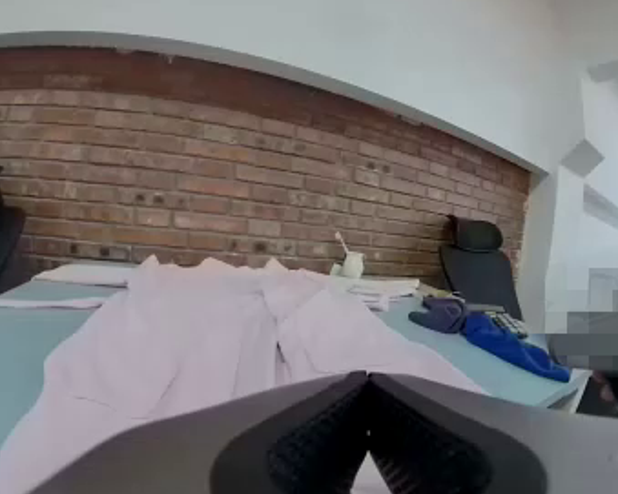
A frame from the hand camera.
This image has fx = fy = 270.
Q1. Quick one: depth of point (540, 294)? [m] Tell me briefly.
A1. About 1.236 m from the camera.

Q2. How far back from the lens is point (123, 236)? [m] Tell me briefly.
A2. Looks like 0.827 m.

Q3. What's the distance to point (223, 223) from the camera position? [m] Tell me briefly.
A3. Looks like 0.912 m.

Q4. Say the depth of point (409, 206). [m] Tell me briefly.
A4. Looks like 1.104 m.

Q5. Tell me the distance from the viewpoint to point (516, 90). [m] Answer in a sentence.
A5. It's roughly 1.043 m from the lens.

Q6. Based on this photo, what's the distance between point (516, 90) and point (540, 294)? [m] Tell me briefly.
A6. Roughly 1.170 m in a straight line.

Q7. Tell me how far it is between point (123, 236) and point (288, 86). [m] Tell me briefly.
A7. approx 0.745 m

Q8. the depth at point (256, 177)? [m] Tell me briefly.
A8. About 0.923 m.

